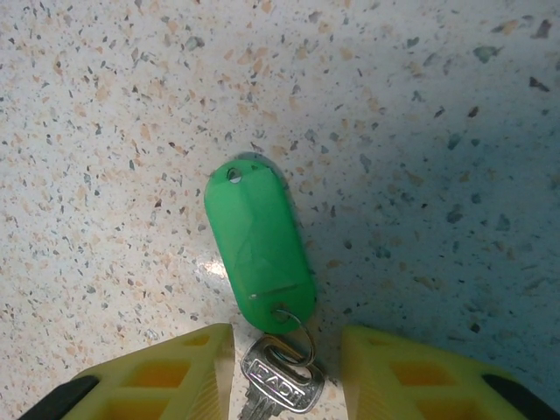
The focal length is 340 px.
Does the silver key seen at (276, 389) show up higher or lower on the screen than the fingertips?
Lower
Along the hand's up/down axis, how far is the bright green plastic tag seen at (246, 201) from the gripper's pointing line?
35 millimetres up
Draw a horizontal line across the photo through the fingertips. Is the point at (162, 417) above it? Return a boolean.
False
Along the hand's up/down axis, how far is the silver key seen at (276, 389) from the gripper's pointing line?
20 millimetres down
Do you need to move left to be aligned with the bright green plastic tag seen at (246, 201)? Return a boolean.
True
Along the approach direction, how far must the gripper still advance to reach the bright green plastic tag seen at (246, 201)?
15 millimetres
